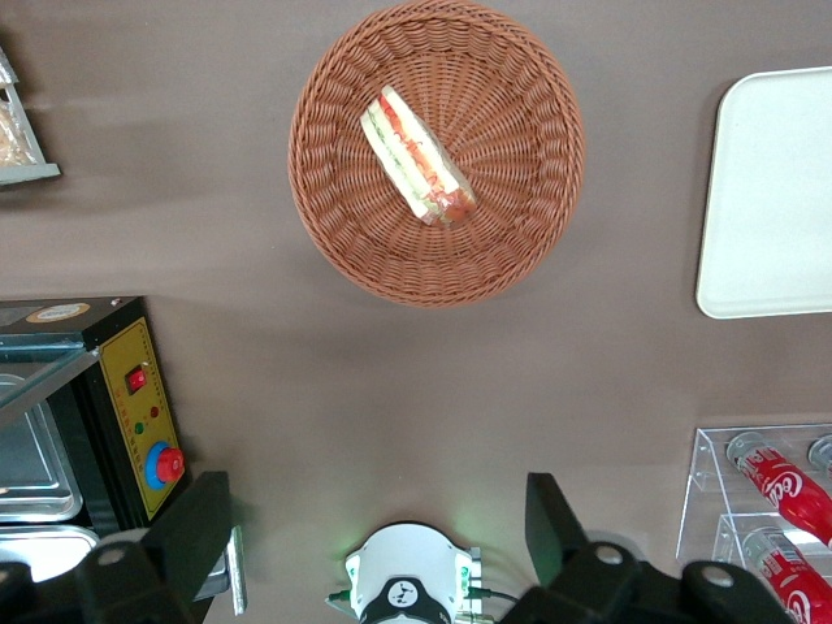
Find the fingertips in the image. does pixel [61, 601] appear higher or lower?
lower
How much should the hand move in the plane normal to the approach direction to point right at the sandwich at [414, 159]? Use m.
0.009 m right, then 0.145 m up
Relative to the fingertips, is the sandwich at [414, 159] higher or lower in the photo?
higher
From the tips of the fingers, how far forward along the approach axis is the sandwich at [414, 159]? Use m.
0.318 m
